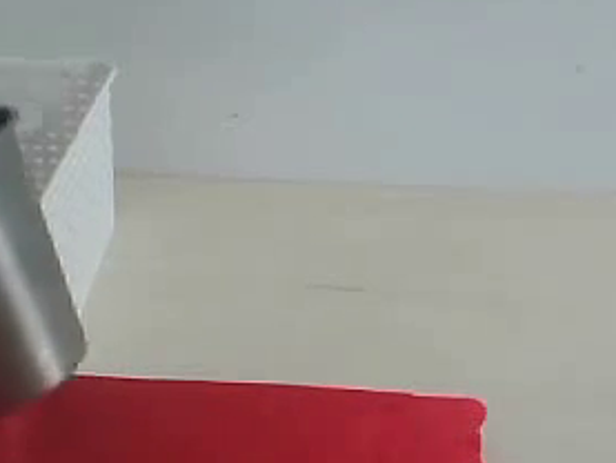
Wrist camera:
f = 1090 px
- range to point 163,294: 0.578 metres
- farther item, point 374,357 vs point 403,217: point 403,217
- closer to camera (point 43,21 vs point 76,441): point 76,441
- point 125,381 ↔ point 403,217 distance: 0.240 metres
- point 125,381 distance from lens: 0.471 metres
